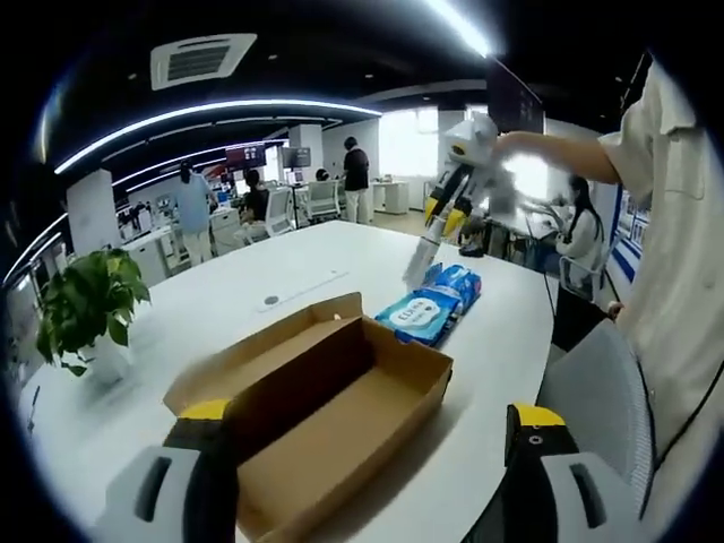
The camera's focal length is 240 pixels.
[INFO] sensor-to-spot at 471,342 distance (meters): 0.42
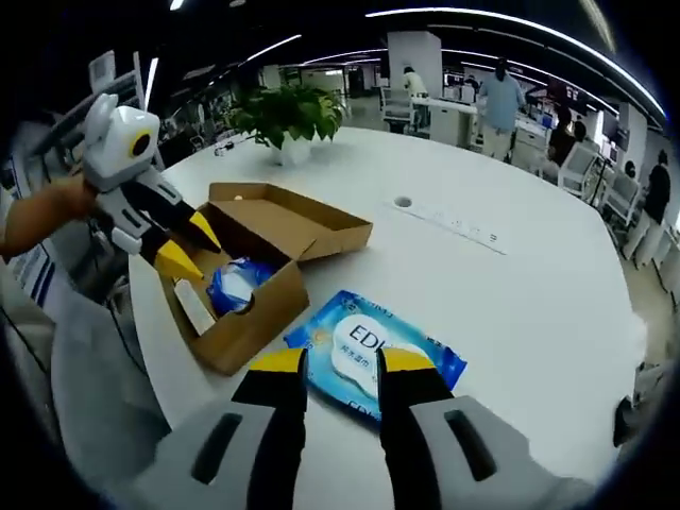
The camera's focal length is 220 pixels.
[INFO] sensor-to-potted plant at pixel 286,118 distance (meters): 0.58
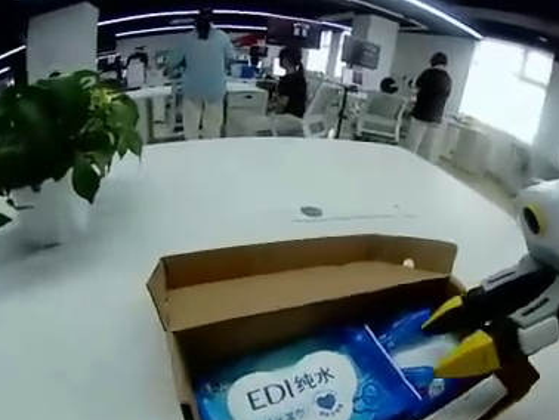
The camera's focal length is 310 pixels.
[INFO] sensor-to-spot at 413,39 distance (meters): 5.18
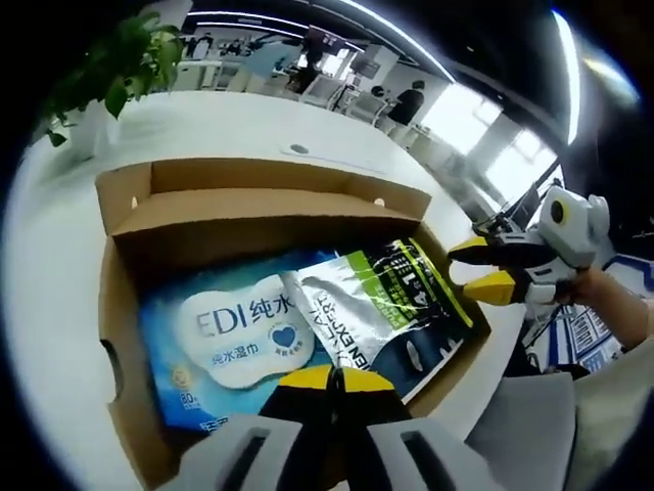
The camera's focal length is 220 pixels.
[INFO] sensor-to-spot at 451,159 distance (meters): 3.75
